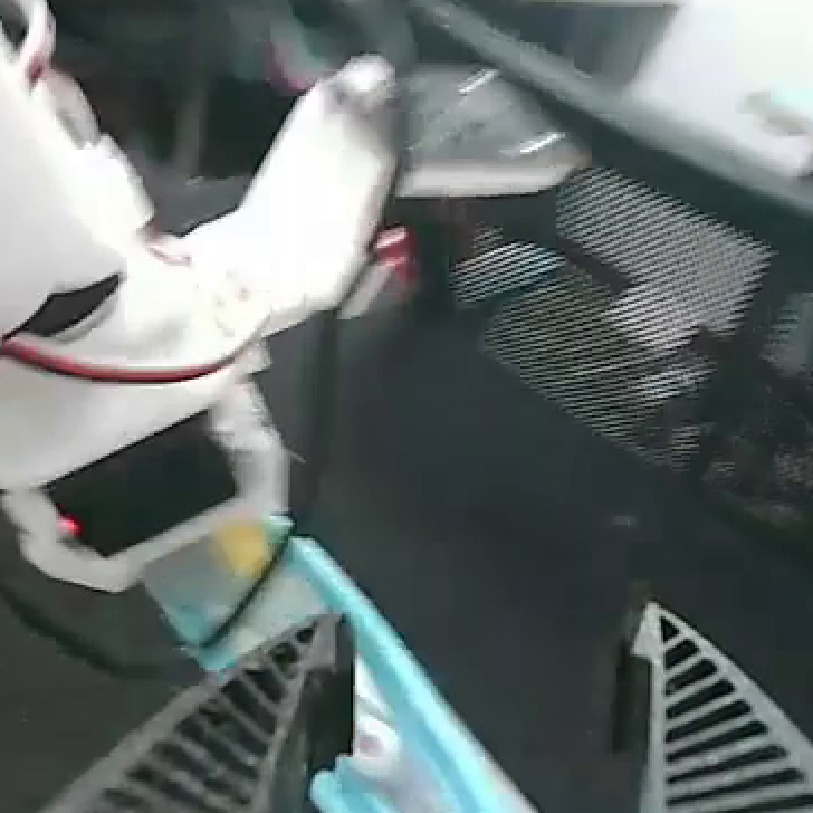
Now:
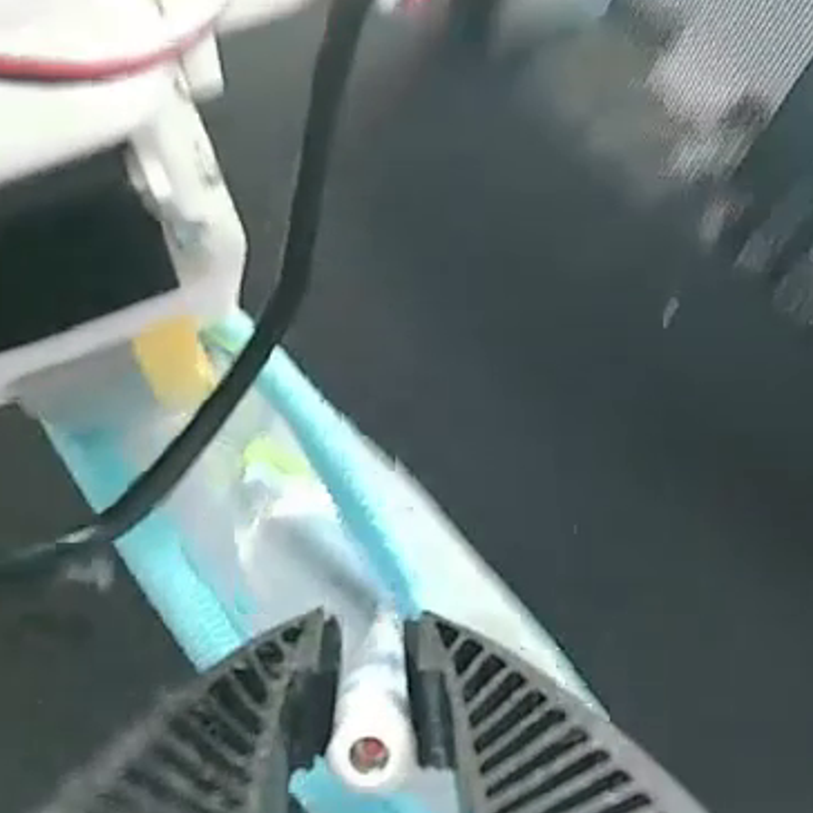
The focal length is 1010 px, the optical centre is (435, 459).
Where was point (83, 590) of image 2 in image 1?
hidden
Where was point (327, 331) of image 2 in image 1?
[340, 552]
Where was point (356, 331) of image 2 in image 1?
[364, 549]
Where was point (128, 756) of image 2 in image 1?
on the gripper
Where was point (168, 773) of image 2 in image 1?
on the gripper
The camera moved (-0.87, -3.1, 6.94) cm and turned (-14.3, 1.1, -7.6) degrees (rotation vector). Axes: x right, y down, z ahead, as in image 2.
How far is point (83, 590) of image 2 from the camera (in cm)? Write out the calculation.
Same point in image 1: hidden, so can't triangulate
Estimated depth ≈ 30.5 cm
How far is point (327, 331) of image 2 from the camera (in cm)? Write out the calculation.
Same point in image 1: (340, 552)
Lens distortion: small
Without the rotation = (340, 552) rotated by (14.3, -1.1, 7.6) degrees = (325, 284)
Shift in y = 284 - 331 = -47 px
Pixels from centre = 284 - 459 = -175 px
Depth = (focal length * move down - pixels from centre * move ahead) / shift = (1010 * (-3.1) - (-175) * 6.94) / (-47) = (-3131 - (-1214.5)) / (-47) = -1916.5 / (-47) = 40.8 cm
